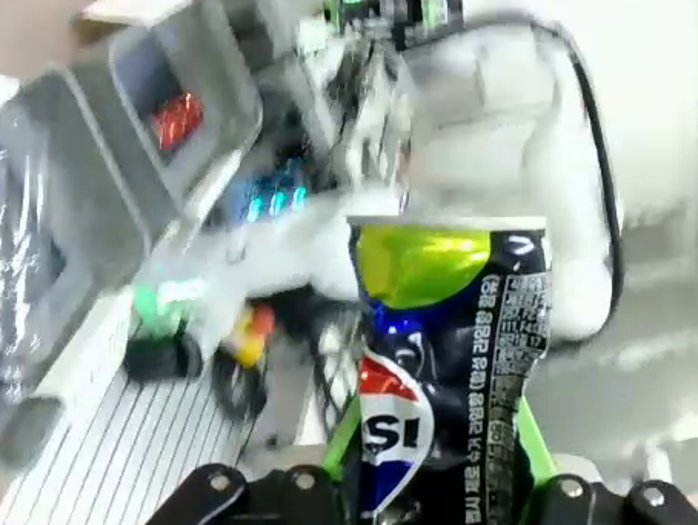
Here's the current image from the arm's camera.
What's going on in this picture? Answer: A gripper with green fingers is holding up a dented soda can, with grey bins and a jumble of blurred items behind it.
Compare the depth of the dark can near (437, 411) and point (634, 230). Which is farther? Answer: point (634, 230)
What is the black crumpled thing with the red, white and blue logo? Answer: It is a crushed Pepsi can.
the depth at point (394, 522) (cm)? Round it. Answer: roughly 13 cm
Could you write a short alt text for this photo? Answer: A gripper holds a crushed black Pepsi can above a blurry, cluttered workspace.
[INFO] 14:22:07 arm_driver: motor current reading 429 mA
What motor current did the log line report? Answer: 429 mA
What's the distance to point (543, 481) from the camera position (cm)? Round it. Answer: roughly 11 cm
